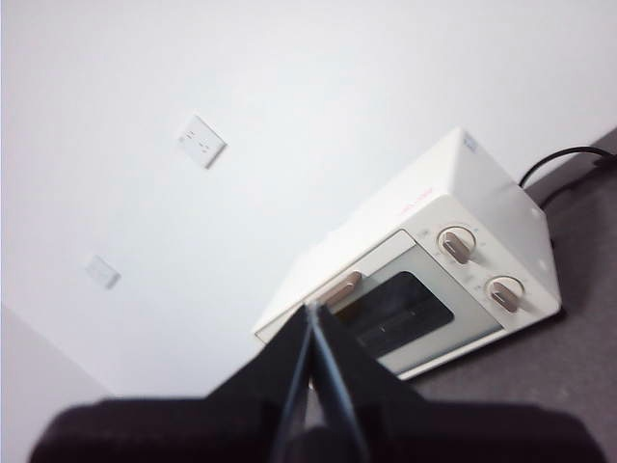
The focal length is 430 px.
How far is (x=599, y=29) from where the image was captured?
0.65m

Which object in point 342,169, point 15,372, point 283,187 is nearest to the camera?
point 342,169

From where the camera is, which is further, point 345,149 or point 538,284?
point 345,149

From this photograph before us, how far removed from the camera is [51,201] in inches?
45.27

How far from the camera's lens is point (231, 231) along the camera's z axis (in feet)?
3.40

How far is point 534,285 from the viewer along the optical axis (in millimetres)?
445

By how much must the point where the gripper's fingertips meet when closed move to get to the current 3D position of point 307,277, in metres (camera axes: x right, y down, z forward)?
(-0.013, 0.042, 0.492)

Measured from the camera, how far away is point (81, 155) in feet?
3.46

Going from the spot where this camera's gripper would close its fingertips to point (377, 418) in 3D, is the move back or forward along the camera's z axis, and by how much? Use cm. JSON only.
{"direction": "back", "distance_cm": 7.4}

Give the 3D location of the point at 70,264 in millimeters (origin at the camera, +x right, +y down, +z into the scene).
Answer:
(-703, 99, 1252)

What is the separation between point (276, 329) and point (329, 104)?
44.4 cm

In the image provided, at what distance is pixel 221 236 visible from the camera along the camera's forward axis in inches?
41.44

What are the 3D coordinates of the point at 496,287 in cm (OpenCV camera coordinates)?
(18.7, 6.0, 45.5)

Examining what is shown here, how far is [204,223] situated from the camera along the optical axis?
104.6 cm

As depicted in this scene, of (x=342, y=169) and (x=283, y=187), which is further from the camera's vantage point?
(x=283, y=187)

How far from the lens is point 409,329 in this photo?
533 millimetres

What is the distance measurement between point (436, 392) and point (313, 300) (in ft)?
0.63

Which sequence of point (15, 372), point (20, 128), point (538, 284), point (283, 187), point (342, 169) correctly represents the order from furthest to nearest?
point (15, 372) > point (20, 128) > point (283, 187) > point (342, 169) > point (538, 284)

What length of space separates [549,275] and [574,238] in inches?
5.37

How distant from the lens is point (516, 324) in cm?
47.2

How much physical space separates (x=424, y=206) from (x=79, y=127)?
90.5 cm

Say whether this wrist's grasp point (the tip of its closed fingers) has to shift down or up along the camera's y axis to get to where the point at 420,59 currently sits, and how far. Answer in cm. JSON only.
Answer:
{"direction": "up", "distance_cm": 31.9}

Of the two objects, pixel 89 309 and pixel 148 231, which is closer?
pixel 148 231

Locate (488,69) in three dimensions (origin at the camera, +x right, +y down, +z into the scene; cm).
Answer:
(28.5, -26.6, 72.4)

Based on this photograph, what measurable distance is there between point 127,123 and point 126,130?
1.7cm

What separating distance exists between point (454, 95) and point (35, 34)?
0.90 meters

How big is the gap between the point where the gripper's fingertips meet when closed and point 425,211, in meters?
0.34
